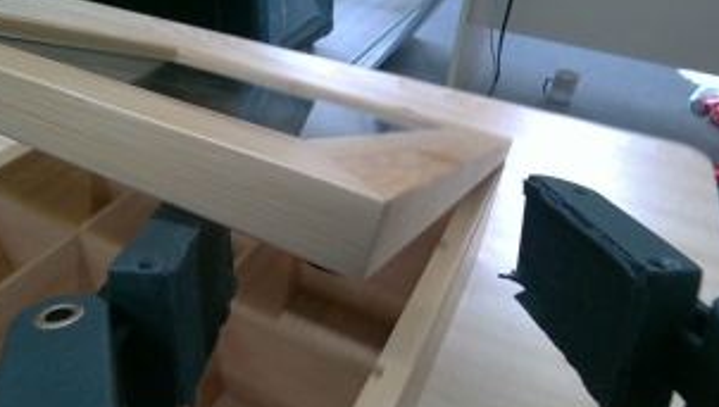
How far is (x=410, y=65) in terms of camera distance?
2.08m

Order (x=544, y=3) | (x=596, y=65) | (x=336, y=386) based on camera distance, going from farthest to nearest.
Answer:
(x=596, y=65)
(x=544, y=3)
(x=336, y=386)

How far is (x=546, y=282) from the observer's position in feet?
0.30

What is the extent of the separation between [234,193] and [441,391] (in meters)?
0.21

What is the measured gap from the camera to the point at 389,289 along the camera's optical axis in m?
0.27

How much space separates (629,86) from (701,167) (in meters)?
1.84

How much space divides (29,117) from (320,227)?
0.06 m

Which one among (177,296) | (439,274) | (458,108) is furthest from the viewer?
(458,108)

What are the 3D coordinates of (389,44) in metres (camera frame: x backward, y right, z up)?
(-2.097, 0.120, 0.653)

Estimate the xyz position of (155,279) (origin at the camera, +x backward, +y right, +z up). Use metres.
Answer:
(-0.068, -0.027, -0.010)

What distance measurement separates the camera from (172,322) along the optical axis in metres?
0.07

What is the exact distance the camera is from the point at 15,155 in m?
0.24

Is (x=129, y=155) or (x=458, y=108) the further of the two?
(x=458, y=108)

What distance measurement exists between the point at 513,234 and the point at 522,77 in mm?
1784

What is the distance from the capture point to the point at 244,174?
0.08 m

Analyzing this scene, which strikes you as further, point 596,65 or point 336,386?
point 596,65

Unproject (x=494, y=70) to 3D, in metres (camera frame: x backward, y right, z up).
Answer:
(-1.864, 0.482, 0.481)

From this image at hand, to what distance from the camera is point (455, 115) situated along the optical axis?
0.46m

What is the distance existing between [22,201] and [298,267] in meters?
0.14

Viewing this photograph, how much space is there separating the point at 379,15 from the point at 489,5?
1141 mm

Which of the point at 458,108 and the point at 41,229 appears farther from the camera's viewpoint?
the point at 458,108

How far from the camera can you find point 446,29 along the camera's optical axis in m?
2.39

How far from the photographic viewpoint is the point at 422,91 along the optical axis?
492mm
